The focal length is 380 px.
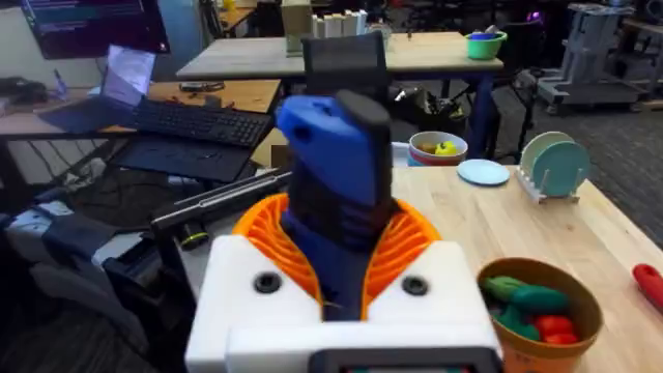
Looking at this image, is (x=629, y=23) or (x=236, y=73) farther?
(x=629, y=23)

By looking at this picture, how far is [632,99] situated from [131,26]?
4.090 meters

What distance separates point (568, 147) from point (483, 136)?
1.609 metres

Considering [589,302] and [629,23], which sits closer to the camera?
[589,302]

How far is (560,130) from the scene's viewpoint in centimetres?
327.6

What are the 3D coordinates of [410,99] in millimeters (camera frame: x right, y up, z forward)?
(521, 567, 2649)

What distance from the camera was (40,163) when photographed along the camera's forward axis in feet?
7.806

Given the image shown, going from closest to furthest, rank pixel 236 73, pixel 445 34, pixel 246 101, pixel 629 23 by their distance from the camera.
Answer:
pixel 246 101, pixel 236 73, pixel 445 34, pixel 629 23

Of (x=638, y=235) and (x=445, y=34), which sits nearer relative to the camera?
(x=638, y=235)

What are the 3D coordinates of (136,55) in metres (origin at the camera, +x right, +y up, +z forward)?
(-0.855, 0.538, 1.619)

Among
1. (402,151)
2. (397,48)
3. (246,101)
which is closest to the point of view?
(402,151)

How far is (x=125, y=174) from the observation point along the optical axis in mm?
2781

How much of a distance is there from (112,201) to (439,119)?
88.05 inches

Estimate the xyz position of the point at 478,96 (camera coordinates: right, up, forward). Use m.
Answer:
(0.848, 0.503, 2.264)

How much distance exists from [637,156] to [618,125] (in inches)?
24.62

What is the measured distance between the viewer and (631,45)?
13.354 ft

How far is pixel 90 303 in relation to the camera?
1.486 feet

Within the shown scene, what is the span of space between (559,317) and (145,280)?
0.473m

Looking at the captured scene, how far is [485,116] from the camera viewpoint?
7.385 feet

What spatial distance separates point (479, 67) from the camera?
7.140 feet

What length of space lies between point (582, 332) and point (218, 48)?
2795 millimetres

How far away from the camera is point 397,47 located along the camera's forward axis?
102.49 inches

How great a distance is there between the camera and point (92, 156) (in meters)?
2.788
